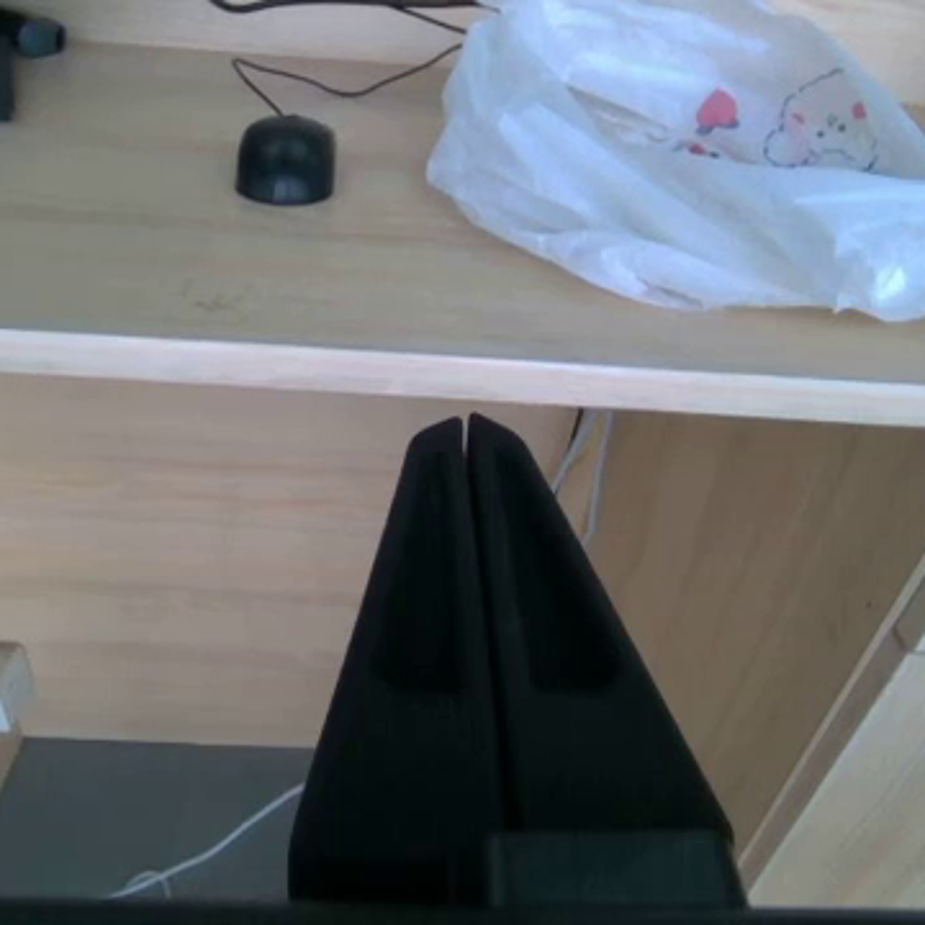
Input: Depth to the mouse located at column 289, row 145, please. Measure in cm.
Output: Roughly 42.4 cm from the viewpoint.
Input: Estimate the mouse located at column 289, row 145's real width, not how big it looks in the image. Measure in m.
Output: I'd put it at 0.049 m.
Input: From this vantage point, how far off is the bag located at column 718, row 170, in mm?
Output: Maybe 301 mm.
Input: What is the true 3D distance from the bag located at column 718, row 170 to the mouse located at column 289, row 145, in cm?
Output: Close to 22.2 cm.
